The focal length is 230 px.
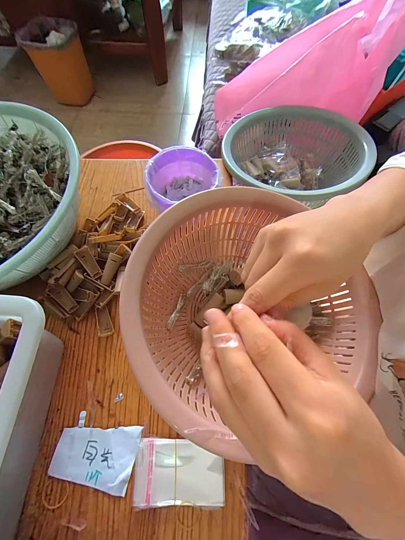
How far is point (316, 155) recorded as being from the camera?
1.815 feet

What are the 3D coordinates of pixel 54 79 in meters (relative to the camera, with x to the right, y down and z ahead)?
(-0.769, -0.991, 1.218)

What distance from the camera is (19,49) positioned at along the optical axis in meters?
1.20

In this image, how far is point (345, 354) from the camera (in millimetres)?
279

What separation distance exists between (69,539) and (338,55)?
0.85 meters

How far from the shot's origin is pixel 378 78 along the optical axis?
45.3 centimetres

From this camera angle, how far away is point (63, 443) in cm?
29.4

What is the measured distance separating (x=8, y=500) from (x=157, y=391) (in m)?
0.23

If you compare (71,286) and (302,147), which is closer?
(71,286)

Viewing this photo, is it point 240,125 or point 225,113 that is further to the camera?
point 225,113

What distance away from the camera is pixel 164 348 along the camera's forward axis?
0.936 ft

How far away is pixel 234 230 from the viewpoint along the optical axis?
346 mm

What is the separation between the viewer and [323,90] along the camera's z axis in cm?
49.4

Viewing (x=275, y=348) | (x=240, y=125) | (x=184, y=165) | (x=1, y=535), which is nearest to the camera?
(x=275, y=348)

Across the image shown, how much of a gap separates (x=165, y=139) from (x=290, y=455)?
1479mm

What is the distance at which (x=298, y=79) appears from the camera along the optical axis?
50.0 centimetres

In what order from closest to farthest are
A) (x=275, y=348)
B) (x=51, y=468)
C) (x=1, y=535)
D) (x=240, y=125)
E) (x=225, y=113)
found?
1. (x=275, y=348)
2. (x=1, y=535)
3. (x=51, y=468)
4. (x=240, y=125)
5. (x=225, y=113)

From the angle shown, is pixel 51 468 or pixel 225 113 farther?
pixel 225 113

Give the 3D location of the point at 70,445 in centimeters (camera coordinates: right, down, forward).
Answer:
(-16.6, 22.0, 29.4)

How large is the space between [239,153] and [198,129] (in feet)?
0.99

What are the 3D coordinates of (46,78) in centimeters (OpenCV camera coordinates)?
(-81.1, -99.5, 122.0)

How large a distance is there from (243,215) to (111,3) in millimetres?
1815

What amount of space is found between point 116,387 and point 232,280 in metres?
0.22
